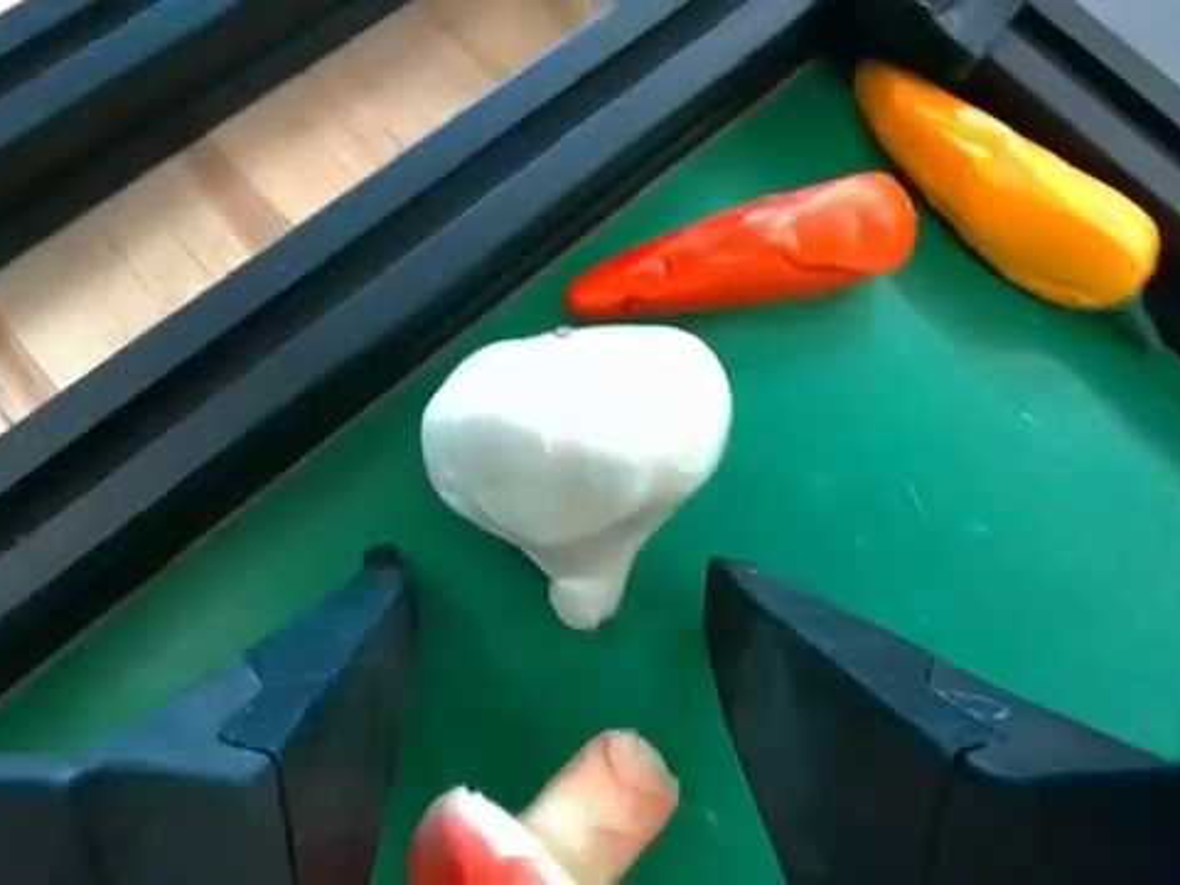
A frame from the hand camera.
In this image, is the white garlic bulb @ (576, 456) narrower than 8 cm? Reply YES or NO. YES.
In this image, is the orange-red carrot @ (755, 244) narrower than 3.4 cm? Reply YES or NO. YES.
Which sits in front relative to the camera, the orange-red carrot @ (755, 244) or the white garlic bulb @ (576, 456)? The white garlic bulb.
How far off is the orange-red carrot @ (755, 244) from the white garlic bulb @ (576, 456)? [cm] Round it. 5 cm.
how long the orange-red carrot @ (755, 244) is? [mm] 56 mm.
